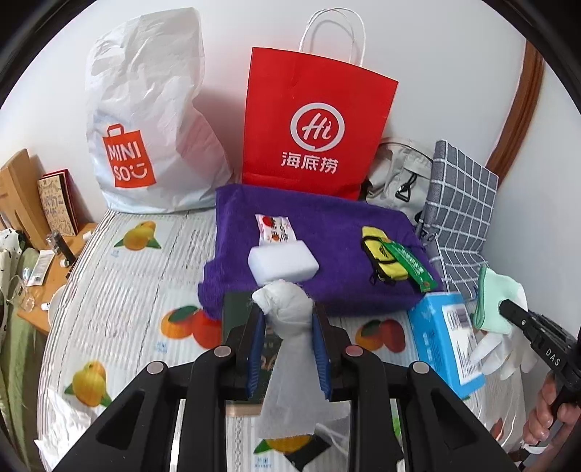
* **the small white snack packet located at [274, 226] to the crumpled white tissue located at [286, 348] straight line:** 10.0 in.
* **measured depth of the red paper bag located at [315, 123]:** 11.8 in.
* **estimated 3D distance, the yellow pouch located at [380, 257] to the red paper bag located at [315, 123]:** 9.1 in.
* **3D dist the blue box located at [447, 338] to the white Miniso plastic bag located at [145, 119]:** 18.2 in.
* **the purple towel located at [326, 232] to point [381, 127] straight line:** 8.1 in.
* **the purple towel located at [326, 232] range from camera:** 14.7 in.
